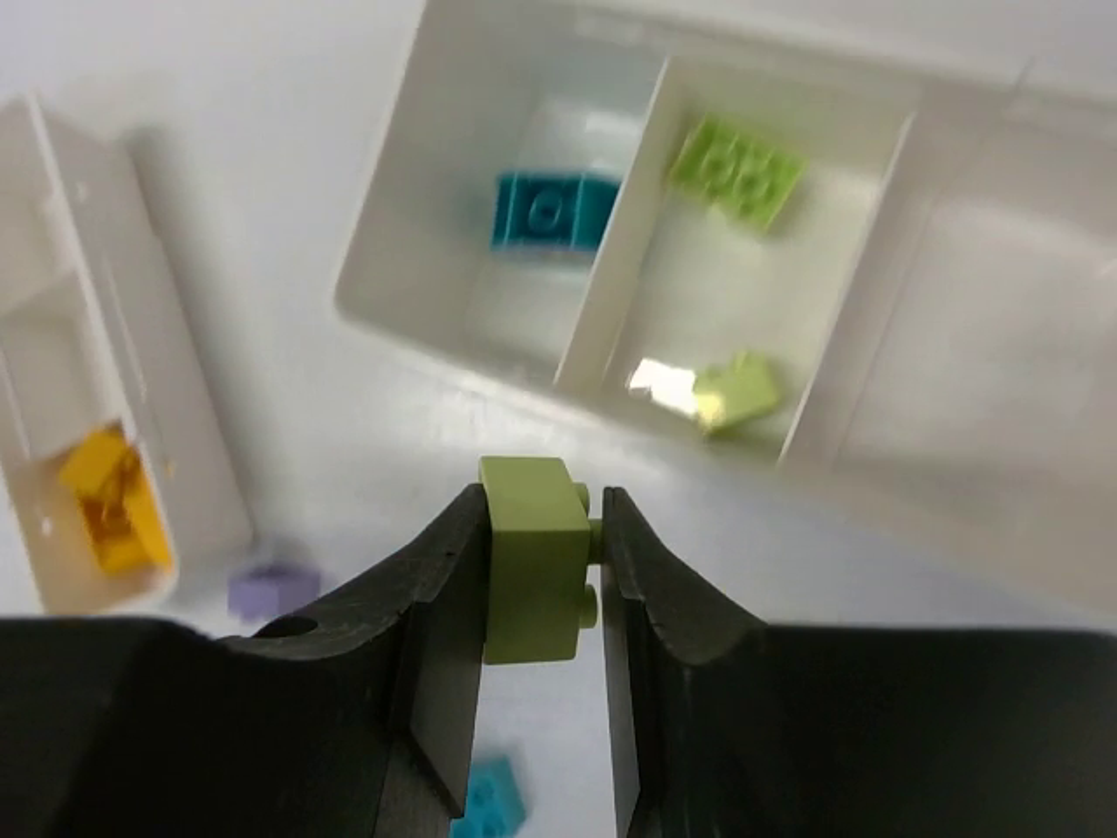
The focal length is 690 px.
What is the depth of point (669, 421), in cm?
30.0
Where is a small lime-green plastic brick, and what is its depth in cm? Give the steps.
Location: (739, 391)
Endpoints: (696, 404), (773, 376)
Size in the image = √((773 - 696)² + (404 - 376)²) = 82 px
Real size ≈ 3.2 cm
Distance from the camera = focal length × real size / size in the image = 690 × 3.2 / 82 = 26.9 cm
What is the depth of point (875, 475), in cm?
28.6
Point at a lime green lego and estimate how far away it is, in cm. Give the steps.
Location: (730, 170)
Endpoints: (684, 146), (787, 198)
Size in the image = √((787 - 684)² + (198 - 146)²) = 115 px
Real size ≈ 4.8 cm
Distance from the camera = focal length × real size / size in the image = 690 × 4.8 / 115 = 28.8 cm
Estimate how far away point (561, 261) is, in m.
0.324
